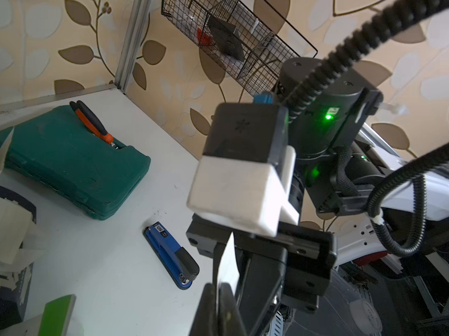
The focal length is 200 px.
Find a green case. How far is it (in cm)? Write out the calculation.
Location: (70, 158)
Opposite edges: (56, 191), (90, 133)
Size in the image = √((90 − 56)² + (191 − 133)²) = 67 px
True size ≈ 14.9 cm
Depth = focal length × true size ÷ size in the image = 200 × 14.9 ÷ 67 = 44.5 cm
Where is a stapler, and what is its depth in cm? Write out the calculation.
Location: (171, 262)
Opposite edges: (153, 223), (192, 282)
Size in the image = √((192 − 153)² + (282 − 223)²) = 71 px
True size ≈ 14.7 cm
Depth = focal length × true size ÷ size in the image = 200 × 14.7 ÷ 71 = 41.4 cm
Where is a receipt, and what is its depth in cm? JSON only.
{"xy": [227, 258], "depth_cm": 9.6}
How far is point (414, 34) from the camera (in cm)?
45.6
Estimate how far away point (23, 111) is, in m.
0.473
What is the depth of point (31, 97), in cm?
52.0
